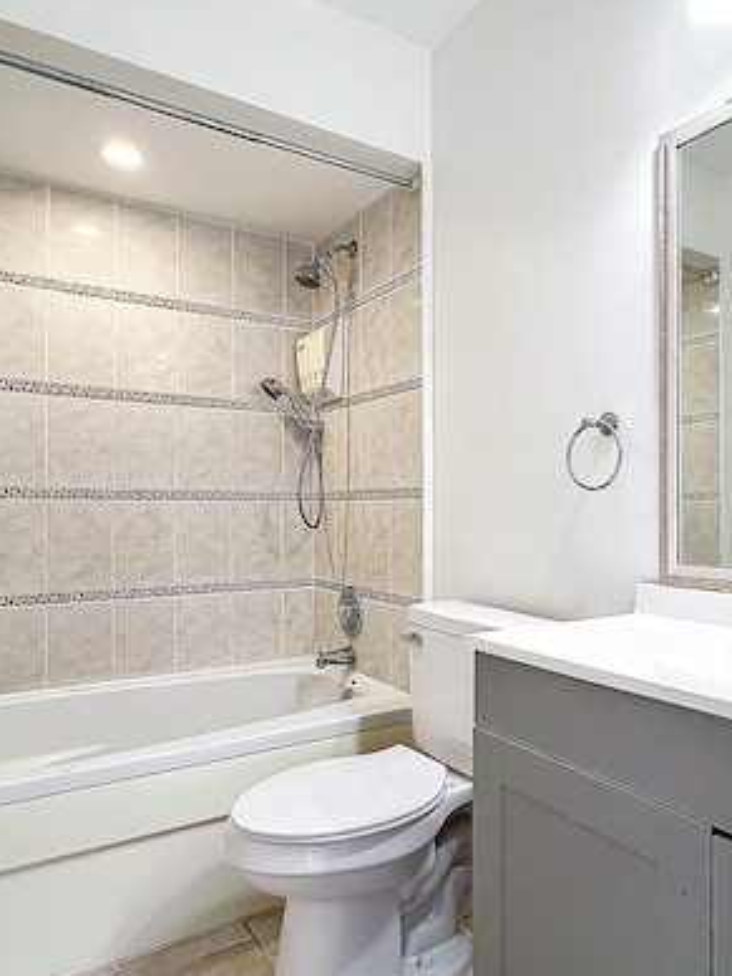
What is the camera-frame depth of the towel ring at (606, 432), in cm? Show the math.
Opposite edges: (596, 415), (596, 493)
Real size across the view: about 17.8 cm
Size in pixels = 493 - 415 = 78 px
Focal length: about 700 px
Depth = focal length * real size / size in pixels = 700 * 17.8 / 78 = 159.7 cm
